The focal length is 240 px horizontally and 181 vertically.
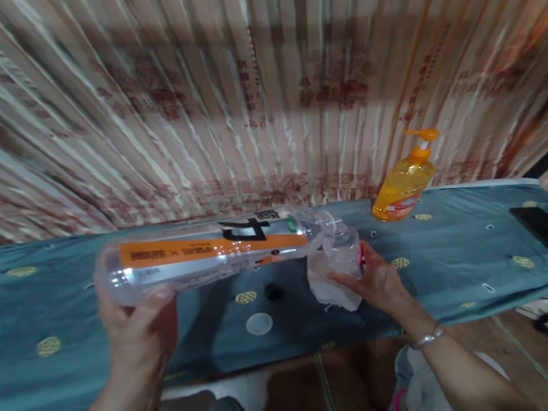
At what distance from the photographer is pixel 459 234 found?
47.5 cm

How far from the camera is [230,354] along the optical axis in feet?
1.204

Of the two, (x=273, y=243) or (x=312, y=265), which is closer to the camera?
(x=273, y=243)

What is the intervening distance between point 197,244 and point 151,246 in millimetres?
35

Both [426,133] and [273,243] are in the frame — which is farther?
[426,133]

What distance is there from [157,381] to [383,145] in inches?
39.89

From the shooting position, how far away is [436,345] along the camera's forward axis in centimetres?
24.6

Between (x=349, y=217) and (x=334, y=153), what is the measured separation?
0.515m

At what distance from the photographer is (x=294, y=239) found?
0.243m

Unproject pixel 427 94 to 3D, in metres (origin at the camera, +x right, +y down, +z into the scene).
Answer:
(0.539, -0.518, 0.790)

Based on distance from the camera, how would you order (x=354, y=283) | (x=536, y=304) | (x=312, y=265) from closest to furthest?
(x=354, y=283), (x=312, y=265), (x=536, y=304)

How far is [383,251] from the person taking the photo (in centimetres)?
46.6

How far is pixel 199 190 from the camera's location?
1158 millimetres

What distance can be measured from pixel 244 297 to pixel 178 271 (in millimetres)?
259

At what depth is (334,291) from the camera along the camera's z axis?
1.303 ft

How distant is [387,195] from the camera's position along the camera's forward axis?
463 mm

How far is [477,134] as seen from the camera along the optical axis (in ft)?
2.950

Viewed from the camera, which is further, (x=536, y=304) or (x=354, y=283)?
(x=536, y=304)

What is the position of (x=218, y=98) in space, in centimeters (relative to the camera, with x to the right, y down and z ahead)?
(-16.4, -44.2, 82.5)

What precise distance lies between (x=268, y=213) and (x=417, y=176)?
0.342m

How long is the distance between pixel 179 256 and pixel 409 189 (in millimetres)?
432

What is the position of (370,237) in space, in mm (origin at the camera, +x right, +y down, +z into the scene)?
(218, 95, 503)

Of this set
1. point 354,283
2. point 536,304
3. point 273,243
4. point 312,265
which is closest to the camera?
point 273,243
